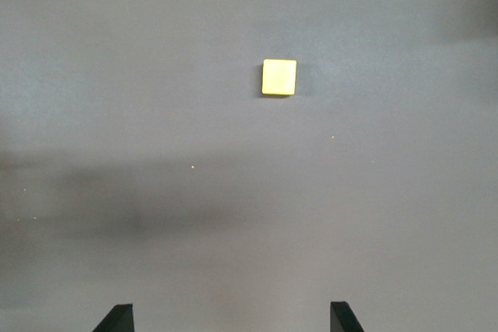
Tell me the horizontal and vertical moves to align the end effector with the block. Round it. Jog 5 cm right and 19 cm up.
